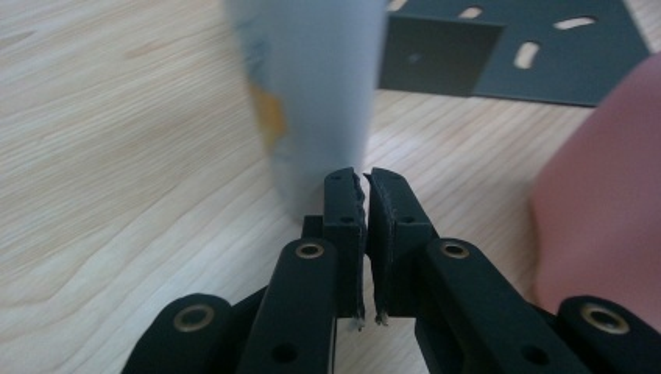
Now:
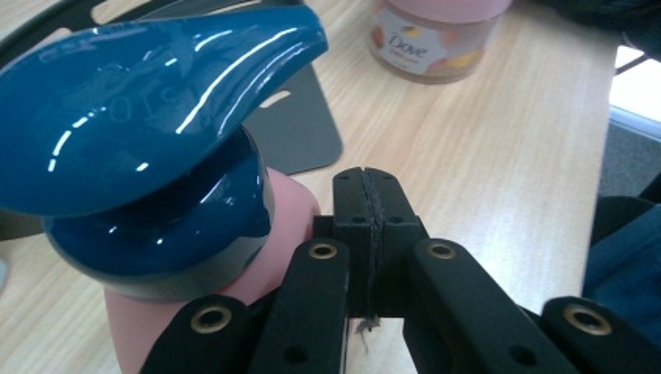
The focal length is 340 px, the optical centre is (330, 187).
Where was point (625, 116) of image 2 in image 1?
out of view
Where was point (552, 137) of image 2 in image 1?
out of view
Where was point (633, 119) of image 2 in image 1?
out of view
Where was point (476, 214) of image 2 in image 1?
out of view
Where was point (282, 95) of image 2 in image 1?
[582, 22]
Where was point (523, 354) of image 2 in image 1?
on the gripper
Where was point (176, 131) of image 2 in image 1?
out of view
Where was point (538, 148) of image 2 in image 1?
out of view
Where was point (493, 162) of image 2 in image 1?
out of view
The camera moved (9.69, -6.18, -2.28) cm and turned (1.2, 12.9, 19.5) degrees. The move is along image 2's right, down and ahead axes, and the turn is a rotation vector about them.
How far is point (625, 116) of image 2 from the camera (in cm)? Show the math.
In image 1: out of view, so can't triangulate
Depth by eye ≈ 127.5 cm
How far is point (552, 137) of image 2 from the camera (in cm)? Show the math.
In image 1: out of view, so can't triangulate
Depth by eye ≈ 23.4 cm
